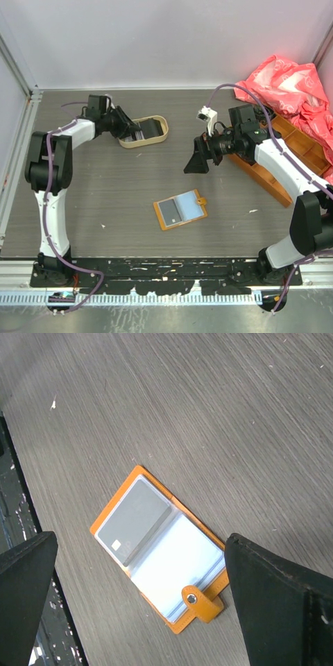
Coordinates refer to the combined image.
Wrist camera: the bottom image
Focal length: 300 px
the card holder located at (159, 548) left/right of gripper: Right.
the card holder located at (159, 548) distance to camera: 31.5 centimetres.
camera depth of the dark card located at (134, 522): 33.2 centimetres.
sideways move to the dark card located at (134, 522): 0.7 centimetres left.
